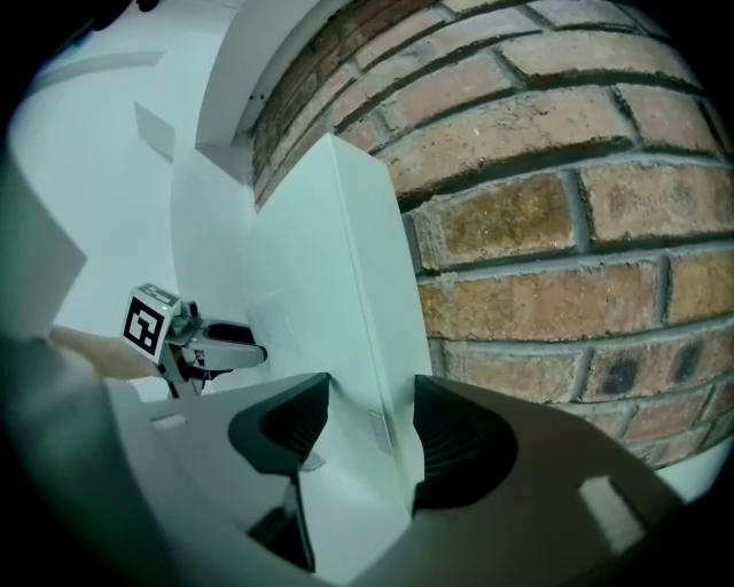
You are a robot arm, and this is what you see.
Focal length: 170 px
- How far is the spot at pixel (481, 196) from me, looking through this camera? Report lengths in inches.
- 3.7 in.
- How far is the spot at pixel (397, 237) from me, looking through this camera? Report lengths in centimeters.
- 9.6 cm.
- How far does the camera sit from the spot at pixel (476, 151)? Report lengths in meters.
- 0.087 m.
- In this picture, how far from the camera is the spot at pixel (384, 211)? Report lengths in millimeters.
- 91 mm.
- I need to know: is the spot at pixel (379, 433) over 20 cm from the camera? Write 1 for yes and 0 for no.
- 0
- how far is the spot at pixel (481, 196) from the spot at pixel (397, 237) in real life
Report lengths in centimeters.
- 6.6 cm.
